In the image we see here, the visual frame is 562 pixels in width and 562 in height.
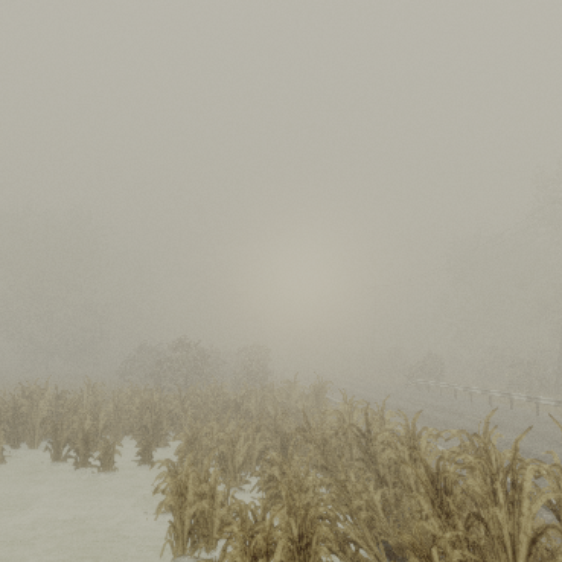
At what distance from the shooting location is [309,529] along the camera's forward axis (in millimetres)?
5573

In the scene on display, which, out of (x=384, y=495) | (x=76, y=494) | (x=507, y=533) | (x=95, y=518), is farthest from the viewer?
(x=76, y=494)

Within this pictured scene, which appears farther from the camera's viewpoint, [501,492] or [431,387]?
[431,387]

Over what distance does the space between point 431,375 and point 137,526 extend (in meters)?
31.4

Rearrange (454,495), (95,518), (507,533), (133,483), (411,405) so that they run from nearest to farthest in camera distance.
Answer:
(507,533), (454,495), (95,518), (133,483), (411,405)

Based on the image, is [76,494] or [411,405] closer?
[76,494]

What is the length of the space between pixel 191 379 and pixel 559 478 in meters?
27.9

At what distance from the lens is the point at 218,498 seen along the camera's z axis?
7.14 m

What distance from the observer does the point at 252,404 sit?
16.7 meters

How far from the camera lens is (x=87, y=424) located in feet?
44.4

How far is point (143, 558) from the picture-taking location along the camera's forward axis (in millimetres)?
7890

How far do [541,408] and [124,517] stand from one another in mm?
22895

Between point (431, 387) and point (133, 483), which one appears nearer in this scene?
point (133, 483)

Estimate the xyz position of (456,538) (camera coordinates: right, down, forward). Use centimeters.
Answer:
(185, 277, 505)

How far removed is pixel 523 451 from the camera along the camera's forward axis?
12918 millimetres

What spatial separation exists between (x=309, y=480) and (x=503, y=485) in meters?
3.03

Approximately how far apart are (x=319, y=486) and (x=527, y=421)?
14.2m

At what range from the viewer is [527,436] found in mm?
15164
